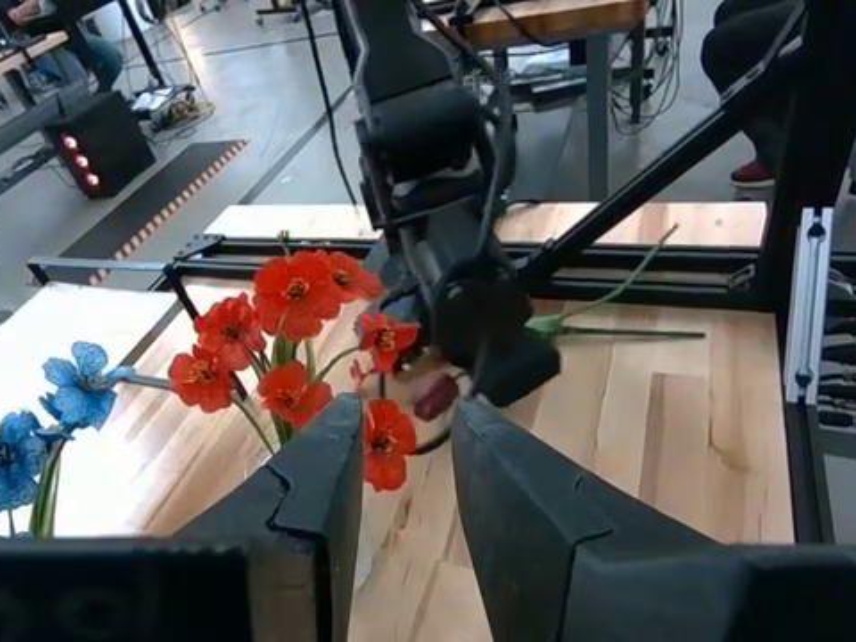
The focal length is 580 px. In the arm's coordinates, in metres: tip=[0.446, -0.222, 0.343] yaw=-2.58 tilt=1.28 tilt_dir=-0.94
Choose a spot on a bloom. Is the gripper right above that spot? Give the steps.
Bloom: at (296, 398)
Spot straight below the gripper: below the image
Error right in the image: about -0.063 m
Error up in the image: about 0.119 m
Image right, in the arm's axes = (cos(yaw), sin(yaw)) = (cos(-2.58), sin(-2.58)) = (-0.846, -0.533)
Image up, in the arm's axes = (-sin(yaw), cos(yaw)) = (0.533, -0.846)
Move = error right * image right + error up * image up = -0.063 * (-0.846, -0.533) + 0.119 * (0.533, -0.846) = (0.117, -0.067) m
Target = tip + move = (0.446, -0.222) + (0.117, -0.067) = (0.563, -0.289) m
Length of the move = sqrt(0.117^2 + (-0.067)^2) = 0.135 m
Lined up (within 0.02 m)? 0.135 >= 0.02, so no
